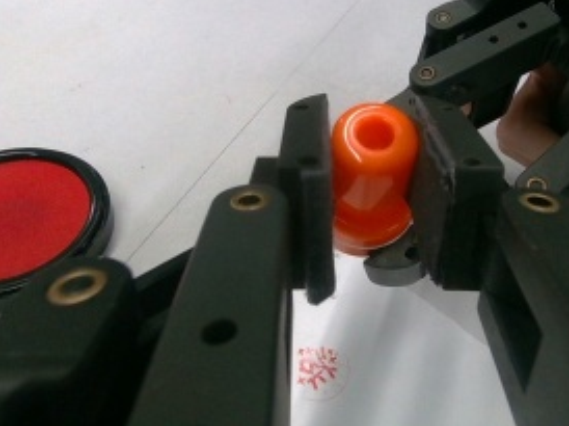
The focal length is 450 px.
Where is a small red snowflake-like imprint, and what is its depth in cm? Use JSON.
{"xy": [320, 370], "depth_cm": 16.8}
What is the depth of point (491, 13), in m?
0.145
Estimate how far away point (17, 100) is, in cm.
22.1
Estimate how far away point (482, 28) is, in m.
0.149
